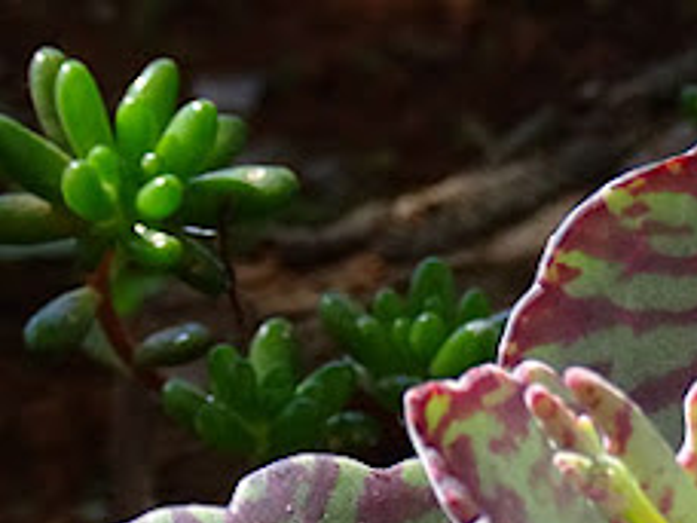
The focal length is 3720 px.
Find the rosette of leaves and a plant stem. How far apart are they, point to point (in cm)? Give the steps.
Rosette of leaves: pixel (270, 399), depth ≈ 38.7 cm
Plant stem: pixel (117, 325), depth ≈ 39.5 cm
Difference in the image plane ≈ 1.9 cm
Depth difference = 39.5 − 38.7 = 0.8 cm
Total distance = √(difference in the image plane² + depth difference²) = √(1.9² + 0.8²) = 2.1 cm
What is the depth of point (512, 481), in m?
0.30
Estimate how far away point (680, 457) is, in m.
0.31
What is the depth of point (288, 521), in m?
0.32
